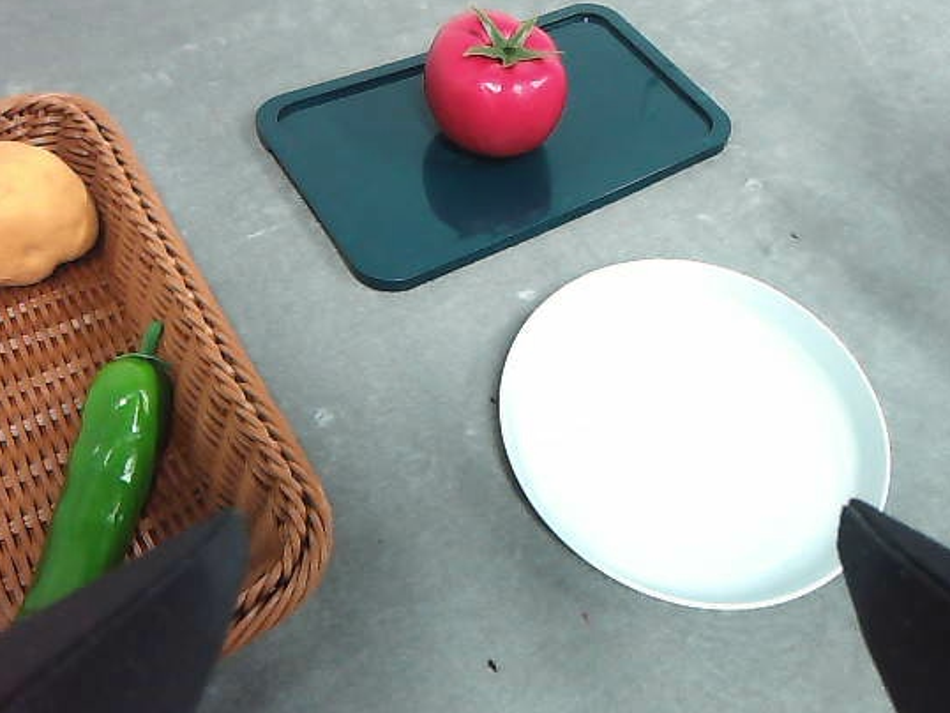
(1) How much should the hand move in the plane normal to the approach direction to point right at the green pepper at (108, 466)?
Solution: Go 6.7 in to the left and 3.4 in down.
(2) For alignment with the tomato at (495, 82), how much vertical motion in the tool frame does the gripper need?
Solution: The tomato at (495, 82) is 1.9 in up.
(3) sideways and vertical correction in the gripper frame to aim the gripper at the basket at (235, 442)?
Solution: To center the basket at (235, 442) on the tool axis, the gripper moves 4.7 in to the left and 2.9 in down.
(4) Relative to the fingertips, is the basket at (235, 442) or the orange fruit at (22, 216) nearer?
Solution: That's the basket.
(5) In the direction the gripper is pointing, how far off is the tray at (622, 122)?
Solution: Estimated 16.8 in.
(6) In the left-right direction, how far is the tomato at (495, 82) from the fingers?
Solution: Looks like 1.1 in to the left.
